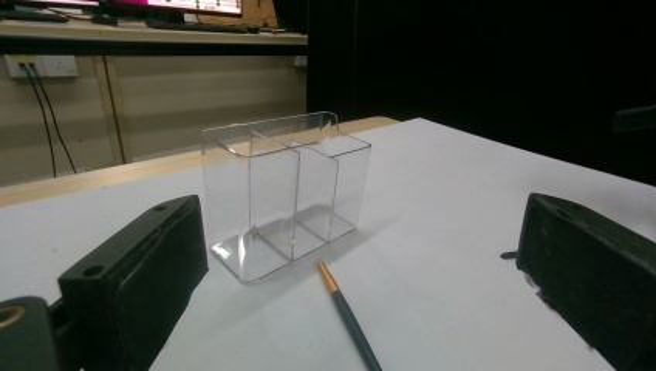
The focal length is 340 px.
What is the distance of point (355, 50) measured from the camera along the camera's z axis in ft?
5.18

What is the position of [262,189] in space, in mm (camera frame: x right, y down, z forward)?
(-43, 3, 217)

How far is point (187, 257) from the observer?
7.9cm

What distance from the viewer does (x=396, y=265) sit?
0.932 ft

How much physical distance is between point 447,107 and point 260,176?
4.345 feet

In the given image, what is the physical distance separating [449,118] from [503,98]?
0.734 feet

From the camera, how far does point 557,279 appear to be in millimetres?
76

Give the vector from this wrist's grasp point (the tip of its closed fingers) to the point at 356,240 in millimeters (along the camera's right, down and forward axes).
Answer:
(16, 43, 197)

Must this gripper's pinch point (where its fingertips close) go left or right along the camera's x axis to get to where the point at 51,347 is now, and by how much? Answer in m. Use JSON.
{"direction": "left", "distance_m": 0.047}

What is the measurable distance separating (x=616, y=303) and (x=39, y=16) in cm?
172.7

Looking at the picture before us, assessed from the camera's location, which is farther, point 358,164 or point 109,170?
point 109,170

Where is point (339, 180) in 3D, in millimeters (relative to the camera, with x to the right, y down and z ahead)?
(9, -4, 273)

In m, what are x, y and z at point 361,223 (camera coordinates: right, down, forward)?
(0.033, 0.038, 0.336)

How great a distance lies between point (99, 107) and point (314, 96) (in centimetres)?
85.8

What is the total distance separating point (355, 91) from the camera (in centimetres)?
167.5

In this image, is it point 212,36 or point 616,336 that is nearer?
point 616,336

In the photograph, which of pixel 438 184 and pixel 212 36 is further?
pixel 212 36

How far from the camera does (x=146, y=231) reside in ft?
0.23

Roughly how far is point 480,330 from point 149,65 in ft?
5.00

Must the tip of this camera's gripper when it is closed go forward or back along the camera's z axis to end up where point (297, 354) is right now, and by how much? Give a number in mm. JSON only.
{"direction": "forward", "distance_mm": 86}

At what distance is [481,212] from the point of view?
380mm

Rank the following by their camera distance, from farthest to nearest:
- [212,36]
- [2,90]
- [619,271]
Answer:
[212,36]
[2,90]
[619,271]

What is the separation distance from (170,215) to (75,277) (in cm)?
2.4

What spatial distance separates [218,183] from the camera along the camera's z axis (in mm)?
231

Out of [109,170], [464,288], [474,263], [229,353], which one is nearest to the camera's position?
[229,353]

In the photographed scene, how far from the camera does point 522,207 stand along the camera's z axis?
0.40 meters

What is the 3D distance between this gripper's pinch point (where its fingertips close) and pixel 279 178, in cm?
11.9
